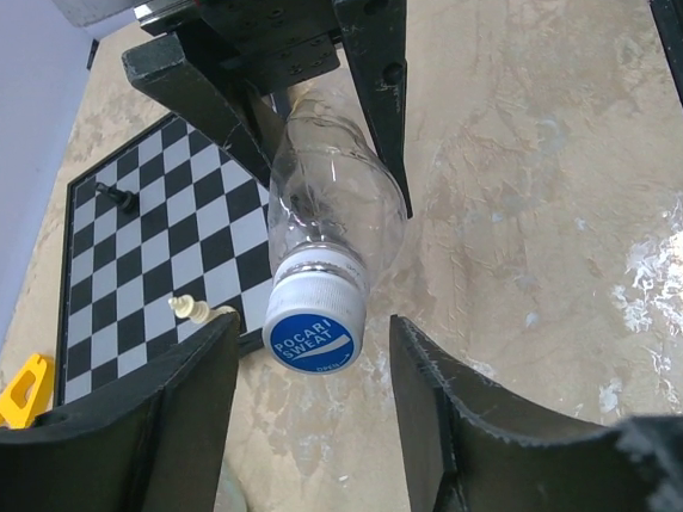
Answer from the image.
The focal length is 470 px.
<question>How far away does the spot at pixel <418, 119> sit from the point where this was shot?</question>
<answer>15.4 in.</answer>
<question>How far away does the spot at pixel <148, 191> sit from the point where this was shot?</question>
<answer>19.4 in.</answer>
<question>How far away does the spot at pixel <444, 122> sit from the point where this was shot?</question>
<answer>14.9 in.</answer>
<question>How far away does the spot at pixel <302, 189> sit from the point where this was shot?</question>
<answer>6.4 in.</answer>
<question>How far away does the spot at pixel <100, 47> sit from the point where this was shot?</question>
<answer>29.2 in.</answer>
<question>How far away does the spot at pixel <344, 103> sit from the point where this was shot?</question>
<answer>8.6 in.</answer>
<question>Tell me how far it is between the spot at pixel <344, 103> and the spot at pixel <148, 191>.</question>
<answer>13.6 in.</answer>
